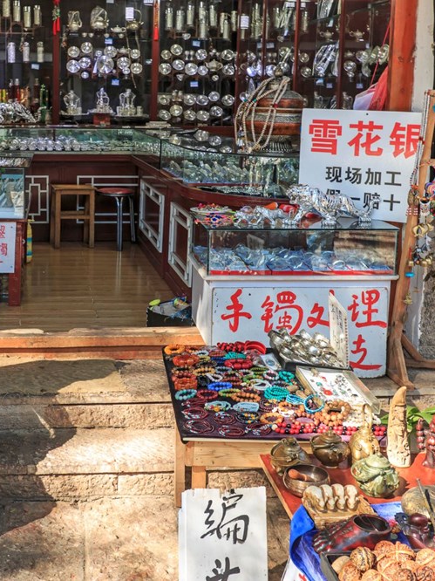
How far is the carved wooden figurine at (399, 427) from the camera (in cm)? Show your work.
Opposite edges: (398, 388), (403, 468)
Physical size ≈ 27.3 cm
Apparent size = √((403 - 398)² + (468 - 388)²) = 80 px
Focal length ≈ 930 px
Distance = focal length × physical size / apparent size = 930 × 27.3 / 80 = 317.4 cm
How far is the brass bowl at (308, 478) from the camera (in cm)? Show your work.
Opposite edges: (285, 487), (324, 468)
Physical size ≈ 14.2 cm
Apparent size = √((324 - 285)² + (487 - 468)²) = 43 px
Distance = focal length × physical size / apparent size = 930 × 14.2 / 43 = 307.1 cm
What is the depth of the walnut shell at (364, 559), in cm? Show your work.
Opposite edges: (349, 558), (376, 558)
Physical size ≈ 7.1 cm
Apparent size = 376 - 349 = 27 px
Distance = focal length × physical size / apparent size = 930 × 7.1 / 27 = 244.6 cm
